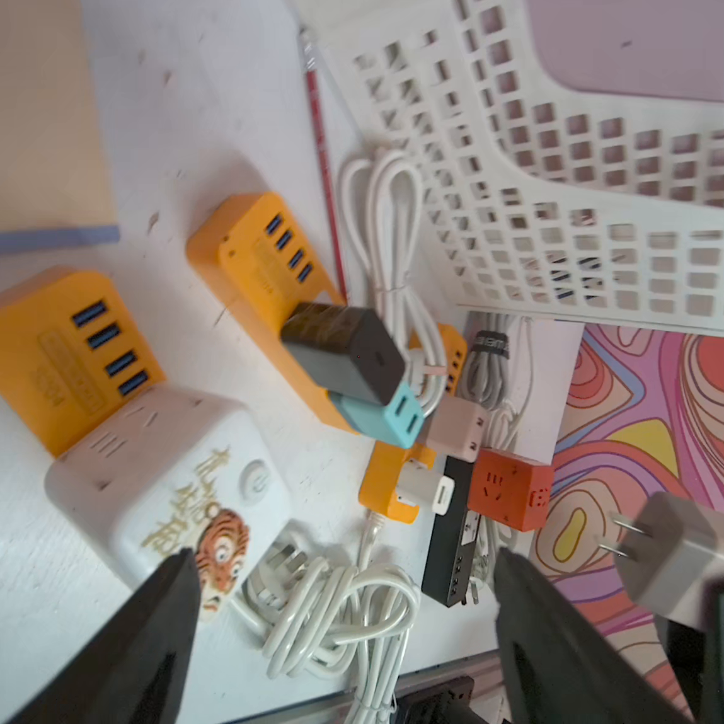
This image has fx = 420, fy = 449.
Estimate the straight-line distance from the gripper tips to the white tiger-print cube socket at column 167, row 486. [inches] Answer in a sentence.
The white tiger-print cube socket at column 167, row 486 sits 2.6 in from the gripper's fingertips.
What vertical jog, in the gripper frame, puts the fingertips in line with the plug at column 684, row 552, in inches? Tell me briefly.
It's 2.1 in down.
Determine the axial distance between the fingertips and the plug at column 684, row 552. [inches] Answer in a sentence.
The plug at column 684, row 552 lies ahead of the gripper tips, along the gripper axis, by 1.9 in.
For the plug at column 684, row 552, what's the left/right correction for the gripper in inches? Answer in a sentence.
Taken left-right from the claw, the plug at column 684, row 552 is located 5.2 in right.
